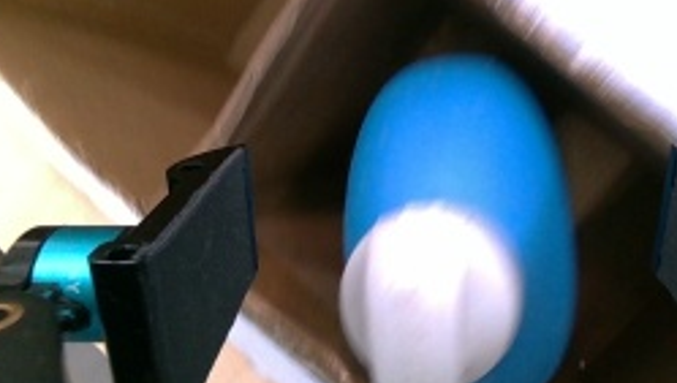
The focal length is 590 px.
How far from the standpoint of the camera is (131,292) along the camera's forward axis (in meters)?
0.071

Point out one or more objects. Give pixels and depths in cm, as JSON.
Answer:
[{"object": "white cap", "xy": [469, 240], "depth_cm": 9.9}]

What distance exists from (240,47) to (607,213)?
20.3 cm

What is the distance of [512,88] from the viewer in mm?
136

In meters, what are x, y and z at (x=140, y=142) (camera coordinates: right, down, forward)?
(-0.058, -0.015, 0.181)

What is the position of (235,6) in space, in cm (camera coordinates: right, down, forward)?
(-5.0, -9.1, 29.4)

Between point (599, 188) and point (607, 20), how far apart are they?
7.9cm

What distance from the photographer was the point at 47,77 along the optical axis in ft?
0.579

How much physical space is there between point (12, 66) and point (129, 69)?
5.3cm

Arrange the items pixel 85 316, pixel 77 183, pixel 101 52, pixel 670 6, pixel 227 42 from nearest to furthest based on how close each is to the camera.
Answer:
pixel 85 316 → pixel 101 52 → pixel 670 6 → pixel 227 42 → pixel 77 183

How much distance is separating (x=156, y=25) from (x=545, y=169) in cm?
19.5

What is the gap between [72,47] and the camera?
20.3cm

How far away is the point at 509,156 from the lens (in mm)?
120

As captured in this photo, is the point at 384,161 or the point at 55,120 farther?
the point at 55,120

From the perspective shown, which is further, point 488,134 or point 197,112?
point 197,112

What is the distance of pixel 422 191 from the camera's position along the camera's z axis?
0.370 ft

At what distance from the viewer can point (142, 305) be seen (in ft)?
0.235

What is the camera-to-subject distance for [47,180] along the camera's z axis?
1.323 ft
